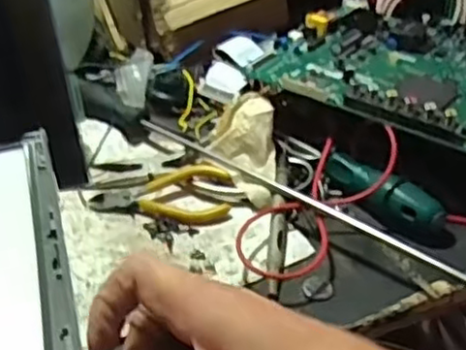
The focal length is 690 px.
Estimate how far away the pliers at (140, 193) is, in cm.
52.2
